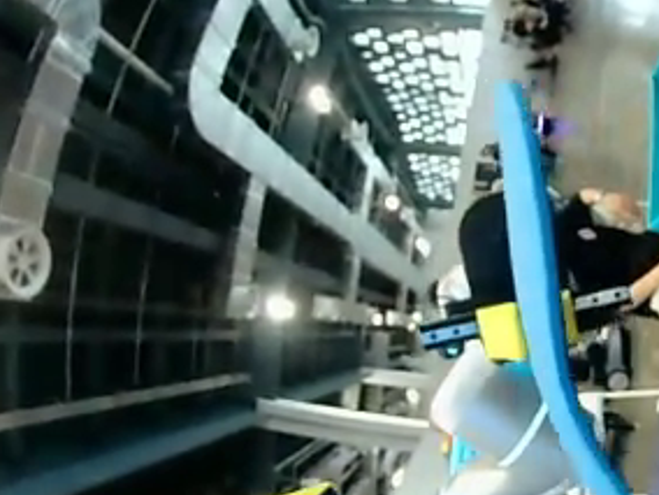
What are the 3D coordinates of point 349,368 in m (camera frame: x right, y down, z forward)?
(0.283, 1.952, 7.891)

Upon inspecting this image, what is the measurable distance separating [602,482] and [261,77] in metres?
7.30

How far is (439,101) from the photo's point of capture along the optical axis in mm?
7593

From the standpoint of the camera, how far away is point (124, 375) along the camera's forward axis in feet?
17.65

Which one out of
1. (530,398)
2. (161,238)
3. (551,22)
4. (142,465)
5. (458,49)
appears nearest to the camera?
(530,398)

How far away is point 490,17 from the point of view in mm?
6823

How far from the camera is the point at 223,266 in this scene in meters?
6.78

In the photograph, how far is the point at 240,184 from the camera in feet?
22.60

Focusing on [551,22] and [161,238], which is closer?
[161,238]

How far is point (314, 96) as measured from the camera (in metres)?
7.83

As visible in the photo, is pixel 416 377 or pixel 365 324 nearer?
pixel 416 377

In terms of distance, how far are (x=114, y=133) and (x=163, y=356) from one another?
2710mm

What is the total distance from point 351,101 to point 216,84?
287.1cm

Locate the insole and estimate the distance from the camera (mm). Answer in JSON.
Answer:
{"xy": [546, 326], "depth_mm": 156}

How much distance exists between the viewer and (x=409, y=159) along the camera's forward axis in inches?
312.70

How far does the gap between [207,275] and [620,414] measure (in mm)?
5285

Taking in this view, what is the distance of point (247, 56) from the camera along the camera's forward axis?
654.9 centimetres

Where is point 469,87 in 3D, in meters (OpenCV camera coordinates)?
(2.056, -2.586, 7.290)
